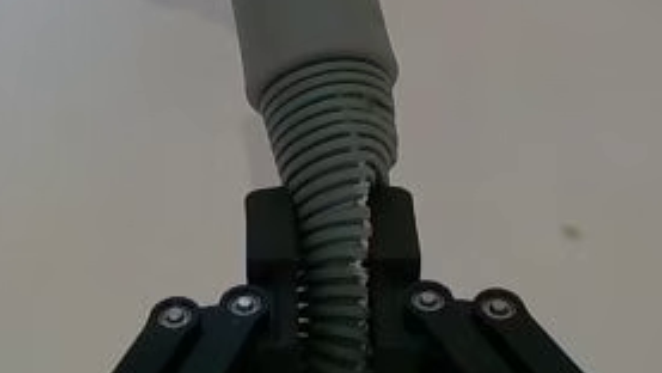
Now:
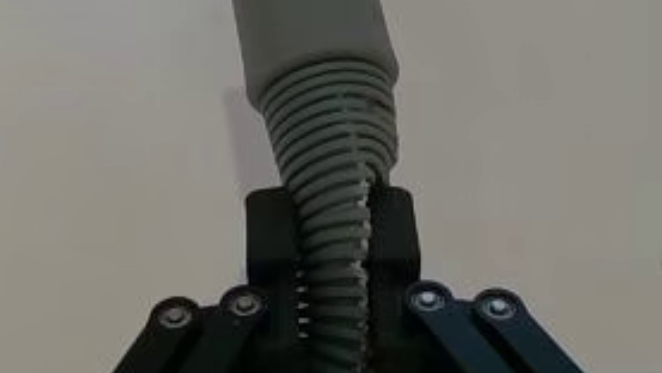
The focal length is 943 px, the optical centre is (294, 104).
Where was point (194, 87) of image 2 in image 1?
[41, 215]
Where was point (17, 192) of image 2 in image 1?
out of view
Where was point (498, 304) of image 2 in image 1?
on the gripper
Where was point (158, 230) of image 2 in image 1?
out of view
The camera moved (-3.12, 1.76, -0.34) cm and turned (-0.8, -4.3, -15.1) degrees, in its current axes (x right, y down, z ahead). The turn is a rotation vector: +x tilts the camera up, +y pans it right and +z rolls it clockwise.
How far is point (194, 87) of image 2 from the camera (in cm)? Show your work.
In image 1: (41, 215)
Lens distortion: small
Corrected for the turn = (41, 215) rotated by (0.8, 4.3, 15.1) degrees = (97, 141)
Shift in x = 97 − 194 = -97 px
Pixels from centre = 97 − 294 = -197 px
Depth = (focal length × move right − pixels from centre × move ahead) ÷ shift = (943 × (-3.12) − (-197) × (-0.34)) ÷ (-97) = (-2942.16 − 66.98) ÷ (-97) = -3009.14 ÷ (-97) = 31.0 cm
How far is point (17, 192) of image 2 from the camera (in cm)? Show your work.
In image 1: out of view, so can't triangulate
Depth ≈ 26.6 cm
